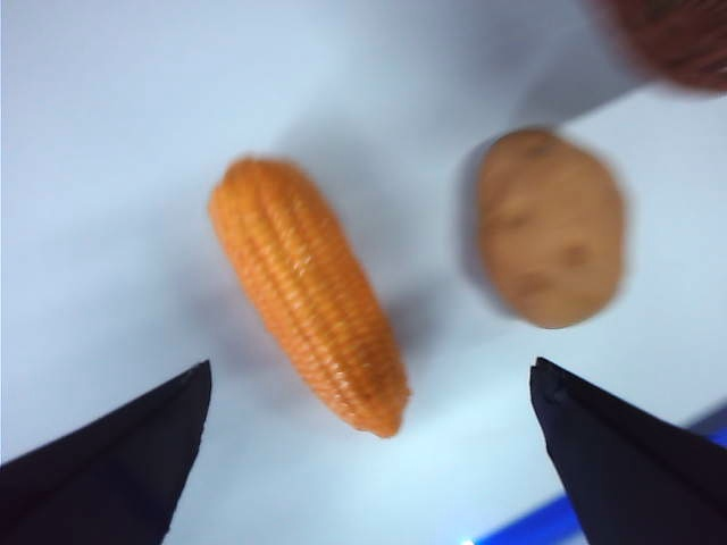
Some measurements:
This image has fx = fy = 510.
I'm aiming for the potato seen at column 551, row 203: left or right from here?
right

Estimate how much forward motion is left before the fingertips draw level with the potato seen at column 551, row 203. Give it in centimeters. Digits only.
10.2

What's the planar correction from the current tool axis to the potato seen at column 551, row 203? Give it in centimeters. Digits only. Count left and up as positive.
(-7.7, 2.2)

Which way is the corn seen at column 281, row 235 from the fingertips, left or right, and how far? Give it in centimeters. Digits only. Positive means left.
3.7

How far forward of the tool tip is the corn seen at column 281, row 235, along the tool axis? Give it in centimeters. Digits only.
8.6

